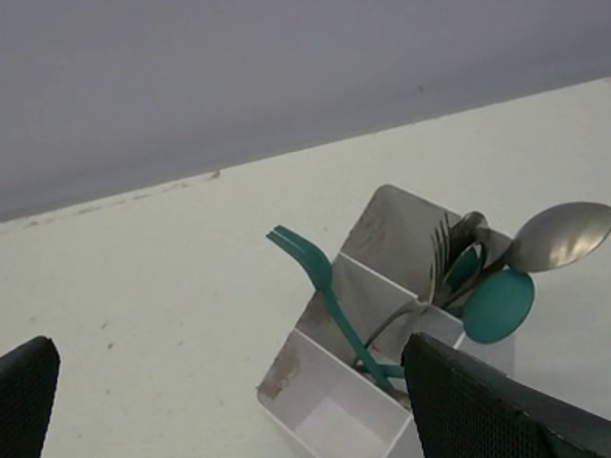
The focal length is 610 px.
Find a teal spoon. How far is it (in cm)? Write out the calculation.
Position in the image: (498, 306)
Endpoints: (468, 336), (529, 275)
Size in the image = √((529 - 468)² + (336 - 275)²) = 86 px
Actual size ≈ 4.1 cm
Distance from the camera = focal length × actual size / size in the image = 610 × 4.1 / 86 = 29.1 cm
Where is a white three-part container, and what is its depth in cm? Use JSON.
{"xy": [346, 429], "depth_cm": 42.0}
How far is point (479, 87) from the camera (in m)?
0.601
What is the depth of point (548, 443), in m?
0.082
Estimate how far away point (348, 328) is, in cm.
37.6
